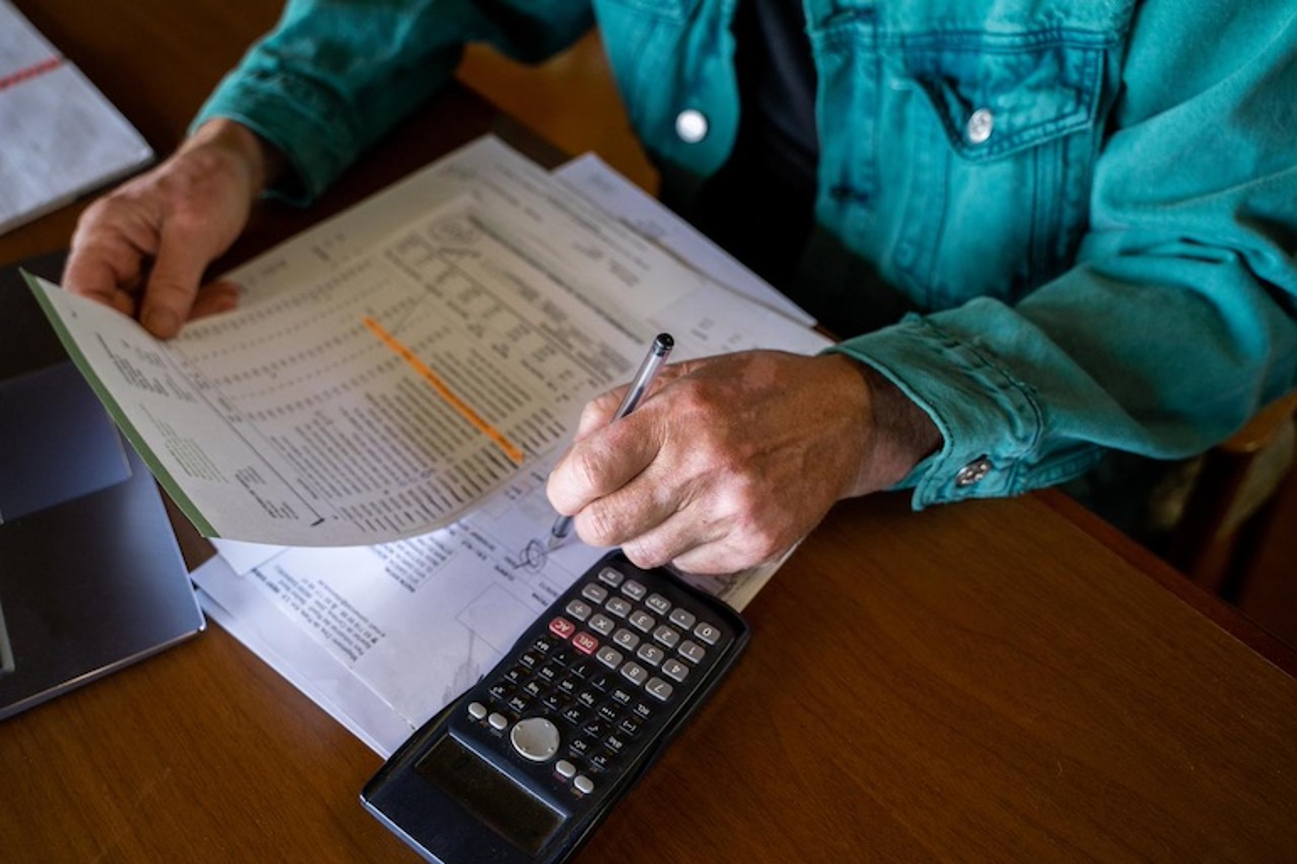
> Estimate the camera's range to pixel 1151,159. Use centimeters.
Pixel 1151,159 sits 76.2 cm from the camera.
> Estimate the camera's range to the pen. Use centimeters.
The pen sits 68.3 cm from the camera.
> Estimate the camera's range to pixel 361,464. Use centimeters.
Pixel 361,464 sits 73.0 cm from the camera.
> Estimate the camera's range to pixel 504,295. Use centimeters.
Pixel 504,295 sits 84.0 cm from the camera.
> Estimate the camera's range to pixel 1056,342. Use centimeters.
Pixel 1056,342 sits 75.9 cm from the camera.
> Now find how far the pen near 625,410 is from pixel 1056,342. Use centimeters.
The 3D distance between pixel 1056,342 and the pen near 625,410 comes to 24.5 cm.
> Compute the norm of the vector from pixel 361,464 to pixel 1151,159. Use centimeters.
Straight-line distance, pixel 361,464 to pixel 1151,159: 45.2 cm.
